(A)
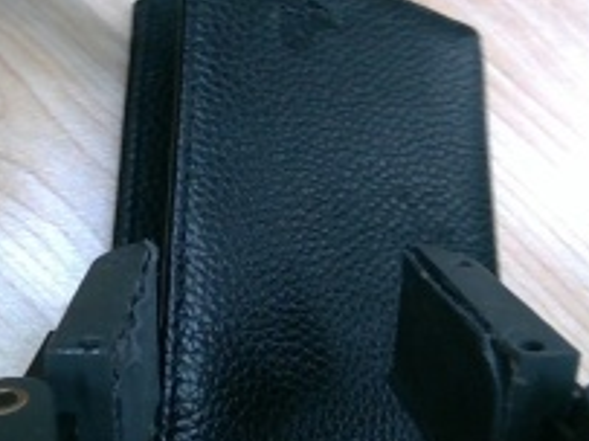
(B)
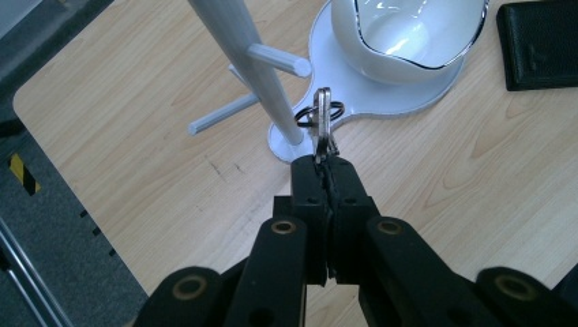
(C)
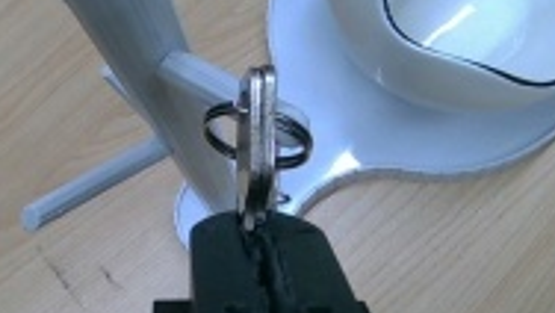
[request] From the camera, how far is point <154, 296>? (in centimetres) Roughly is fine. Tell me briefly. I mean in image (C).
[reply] The camera's distance to point <154, 296> comes out to 31 centimetres.
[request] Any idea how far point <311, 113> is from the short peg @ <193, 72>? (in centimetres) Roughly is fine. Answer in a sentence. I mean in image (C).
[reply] A straight line from point <311, 113> to the short peg @ <193, 72> would be 18 centimetres long.
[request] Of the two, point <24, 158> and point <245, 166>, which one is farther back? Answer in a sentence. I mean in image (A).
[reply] As for point <24, 158> and point <245, 166>, the farther away is point <24, 158>.
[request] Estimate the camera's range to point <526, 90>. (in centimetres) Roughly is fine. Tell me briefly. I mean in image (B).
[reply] Measured from the camera, point <526, 90> is 30 centimetres away.
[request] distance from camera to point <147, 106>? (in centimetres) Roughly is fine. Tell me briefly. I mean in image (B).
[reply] Point <147, 106> is at a depth of 36 centimetres.
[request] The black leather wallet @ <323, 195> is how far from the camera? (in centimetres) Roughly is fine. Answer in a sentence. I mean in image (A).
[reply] The camera's distance to the black leather wallet @ <323, 195> comes out to 11 centimetres.
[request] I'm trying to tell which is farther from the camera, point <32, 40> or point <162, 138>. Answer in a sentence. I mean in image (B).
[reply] Between point <32, 40> and point <162, 138>, the object deeper in the scene is point <32, 40>.
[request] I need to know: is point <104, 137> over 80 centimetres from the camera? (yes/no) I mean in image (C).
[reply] no
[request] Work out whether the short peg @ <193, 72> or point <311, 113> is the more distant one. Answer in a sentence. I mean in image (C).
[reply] Between the short peg @ <193, 72> and point <311, 113>, the object deeper in the scene is point <311, 113>.
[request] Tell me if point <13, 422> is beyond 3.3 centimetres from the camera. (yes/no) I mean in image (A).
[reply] yes
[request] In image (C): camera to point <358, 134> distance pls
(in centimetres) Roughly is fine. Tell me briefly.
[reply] Point <358, 134> is at a depth of 33 centimetres.
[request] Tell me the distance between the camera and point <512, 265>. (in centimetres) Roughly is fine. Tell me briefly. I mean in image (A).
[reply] In camera coordinates, point <512, 265> has a depth of 18 centimetres.
